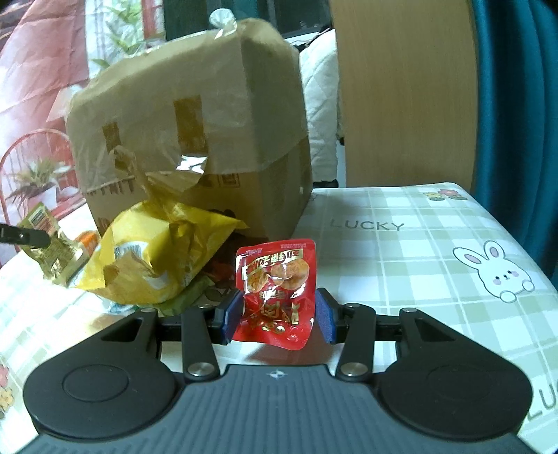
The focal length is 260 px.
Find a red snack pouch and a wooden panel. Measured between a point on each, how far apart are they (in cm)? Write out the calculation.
Red snack pouch: at (276, 285), depth ≈ 13.7 cm
Wooden panel: at (401, 91), depth ≈ 43.4 cm
Difference in the image plane ≈ 40.4 cm
Depth difference = 43.4 − 13.7 = 29.7 cm
Straight-line distance = √(difference in the image plane² + depth difference²) = √(40.4² + 29.7²) = 50.1 cm
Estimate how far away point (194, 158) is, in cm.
21.6
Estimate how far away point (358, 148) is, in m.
0.57
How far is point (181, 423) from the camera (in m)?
0.04
